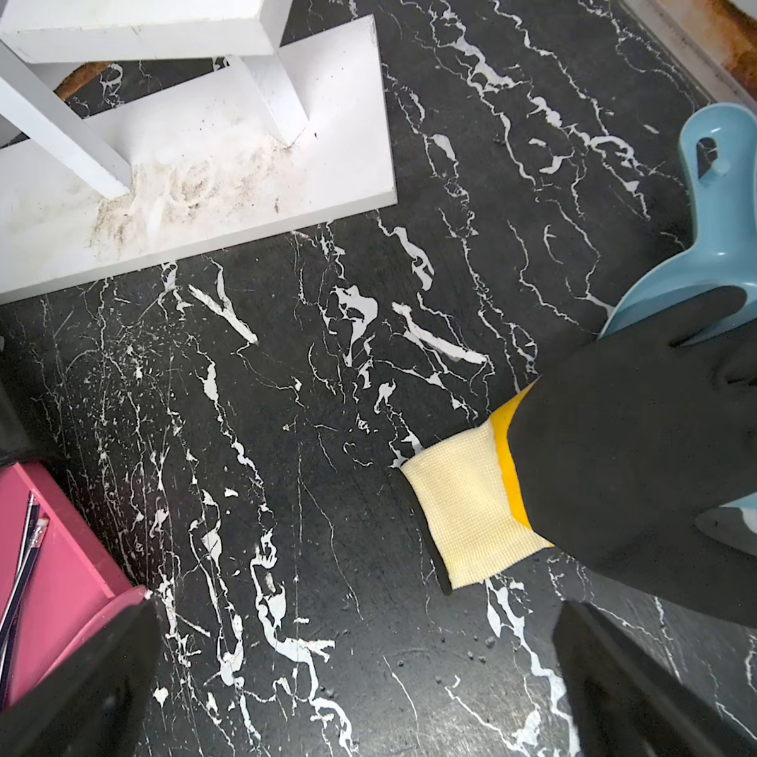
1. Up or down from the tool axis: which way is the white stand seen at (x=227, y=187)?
Move up.
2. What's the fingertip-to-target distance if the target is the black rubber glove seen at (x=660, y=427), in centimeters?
roughly 20.2 centimeters
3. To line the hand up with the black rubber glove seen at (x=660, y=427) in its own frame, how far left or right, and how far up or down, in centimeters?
You'd move 15.5 centimeters right and 2.9 centimeters down.
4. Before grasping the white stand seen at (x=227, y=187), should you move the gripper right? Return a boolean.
false
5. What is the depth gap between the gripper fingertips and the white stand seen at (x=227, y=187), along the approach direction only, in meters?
Around 0.307 meters to go.
